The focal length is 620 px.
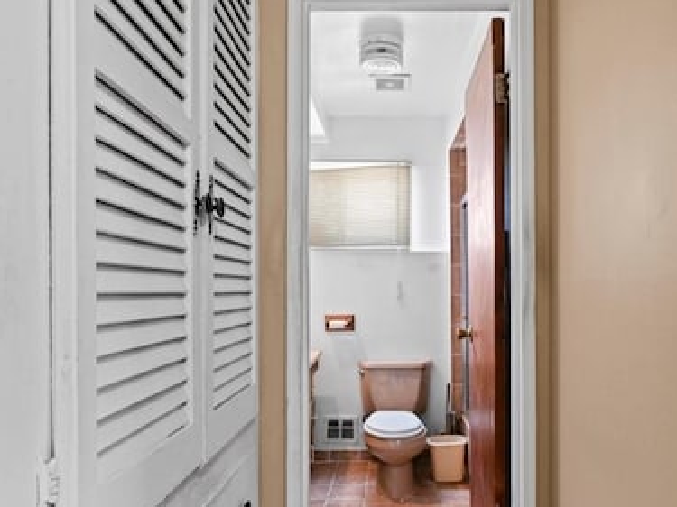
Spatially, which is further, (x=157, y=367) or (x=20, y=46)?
(x=157, y=367)

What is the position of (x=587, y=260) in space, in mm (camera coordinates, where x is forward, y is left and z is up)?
(1306, -546, -16)

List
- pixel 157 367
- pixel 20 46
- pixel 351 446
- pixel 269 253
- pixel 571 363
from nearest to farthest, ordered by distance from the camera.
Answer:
pixel 20 46 → pixel 157 367 → pixel 571 363 → pixel 269 253 → pixel 351 446

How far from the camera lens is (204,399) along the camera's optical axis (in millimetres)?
1167

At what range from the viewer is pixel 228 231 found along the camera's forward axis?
139 cm

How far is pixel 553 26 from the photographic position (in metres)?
1.61

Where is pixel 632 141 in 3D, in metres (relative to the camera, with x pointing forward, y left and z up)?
(1.05, -0.51, 0.20)

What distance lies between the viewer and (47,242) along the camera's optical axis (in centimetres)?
68

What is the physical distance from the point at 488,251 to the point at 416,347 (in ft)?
8.06

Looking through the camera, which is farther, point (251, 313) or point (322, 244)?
point (322, 244)

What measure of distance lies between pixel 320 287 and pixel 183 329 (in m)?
3.42

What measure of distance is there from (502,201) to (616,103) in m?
0.73

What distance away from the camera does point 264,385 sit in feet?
5.52

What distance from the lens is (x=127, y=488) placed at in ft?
2.68

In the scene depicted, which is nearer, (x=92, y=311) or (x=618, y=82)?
(x=92, y=311)

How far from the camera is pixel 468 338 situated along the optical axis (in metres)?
2.53

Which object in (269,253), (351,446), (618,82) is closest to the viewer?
(618,82)

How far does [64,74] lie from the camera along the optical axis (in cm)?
70

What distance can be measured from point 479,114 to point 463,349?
7.19 feet

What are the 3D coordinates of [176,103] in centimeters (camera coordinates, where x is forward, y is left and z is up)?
(105, 26, 24)

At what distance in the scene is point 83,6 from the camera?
0.73 m

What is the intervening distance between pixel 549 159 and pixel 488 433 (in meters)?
0.93

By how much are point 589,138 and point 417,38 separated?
197 centimetres
